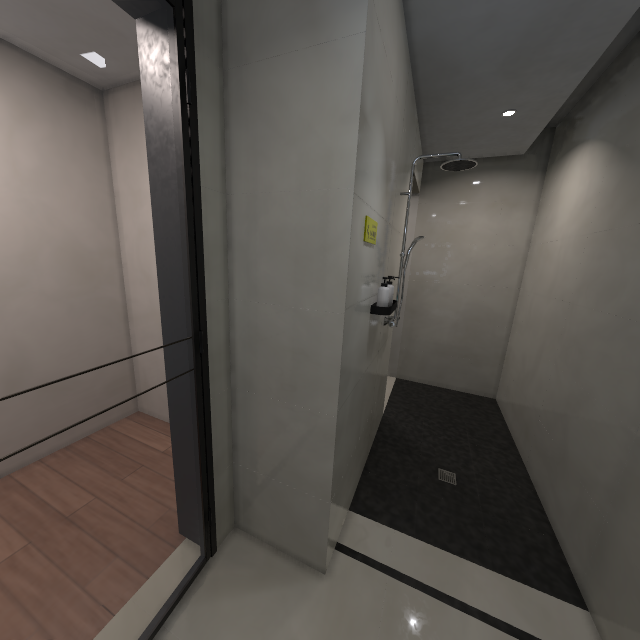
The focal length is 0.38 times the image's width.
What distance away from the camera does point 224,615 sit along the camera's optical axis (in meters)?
1.09

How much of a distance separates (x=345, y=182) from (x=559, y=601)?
2.01m

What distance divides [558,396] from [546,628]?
3.724ft

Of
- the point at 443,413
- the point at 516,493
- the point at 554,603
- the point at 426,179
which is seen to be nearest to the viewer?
the point at 554,603

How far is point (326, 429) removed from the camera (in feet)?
3.57

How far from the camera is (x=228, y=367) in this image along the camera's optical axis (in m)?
1.22

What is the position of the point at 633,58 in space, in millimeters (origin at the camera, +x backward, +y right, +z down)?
(-1427, 1685, -1406)

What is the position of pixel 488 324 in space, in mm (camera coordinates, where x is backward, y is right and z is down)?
(-2895, 1837, 49)

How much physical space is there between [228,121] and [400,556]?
6.923ft

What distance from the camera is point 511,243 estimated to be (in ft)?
8.80

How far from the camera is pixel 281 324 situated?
1.08 metres

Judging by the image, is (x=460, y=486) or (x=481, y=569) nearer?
(x=481, y=569)

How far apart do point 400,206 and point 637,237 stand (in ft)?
3.78

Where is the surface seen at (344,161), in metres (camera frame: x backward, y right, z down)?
(-0.864, 0.080, -0.516)

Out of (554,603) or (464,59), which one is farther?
(464,59)

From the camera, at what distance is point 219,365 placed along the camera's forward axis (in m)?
1.17

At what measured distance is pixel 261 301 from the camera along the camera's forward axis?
109.7 cm

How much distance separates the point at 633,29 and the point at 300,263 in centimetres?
222.3

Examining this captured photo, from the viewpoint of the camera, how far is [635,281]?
117.8cm

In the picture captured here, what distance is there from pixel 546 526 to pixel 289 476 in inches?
61.47

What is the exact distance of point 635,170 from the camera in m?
1.28

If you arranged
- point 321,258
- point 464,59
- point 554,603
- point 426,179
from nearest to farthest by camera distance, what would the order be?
point 321,258
point 554,603
point 464,59
point 426,179

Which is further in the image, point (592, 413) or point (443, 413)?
point (443, 413)
